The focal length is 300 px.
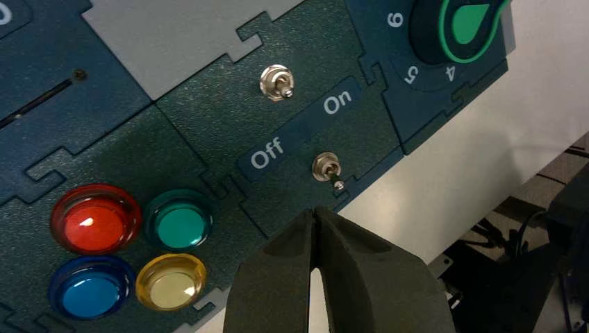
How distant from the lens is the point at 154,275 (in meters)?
0.14

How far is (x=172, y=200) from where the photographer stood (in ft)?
0.44

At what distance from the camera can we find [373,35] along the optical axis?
15.6cm

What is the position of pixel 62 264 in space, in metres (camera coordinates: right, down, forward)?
(-0.099, 0.042, 0.128)

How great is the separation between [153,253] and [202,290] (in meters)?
0.04

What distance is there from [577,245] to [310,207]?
310mm

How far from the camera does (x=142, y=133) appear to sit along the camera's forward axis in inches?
4.95

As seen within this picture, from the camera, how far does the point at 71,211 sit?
117 millimetres

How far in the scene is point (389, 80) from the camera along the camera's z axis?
0.553 ft

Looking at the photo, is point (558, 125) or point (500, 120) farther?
point (558, 125)

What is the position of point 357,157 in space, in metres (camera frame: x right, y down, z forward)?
(0.037, -0.006, 0.176)

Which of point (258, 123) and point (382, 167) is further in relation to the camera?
point (382, 167)

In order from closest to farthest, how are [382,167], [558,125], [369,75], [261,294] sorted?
[261,294] < [369,75] < [382,167] < [558,125]

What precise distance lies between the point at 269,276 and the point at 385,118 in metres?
0.13

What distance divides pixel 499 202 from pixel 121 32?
1.558ft

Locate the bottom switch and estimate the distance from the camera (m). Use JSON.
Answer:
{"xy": [326, 169], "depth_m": 0.164}

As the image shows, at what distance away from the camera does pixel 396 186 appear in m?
0.31

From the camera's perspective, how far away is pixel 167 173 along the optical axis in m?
0.14
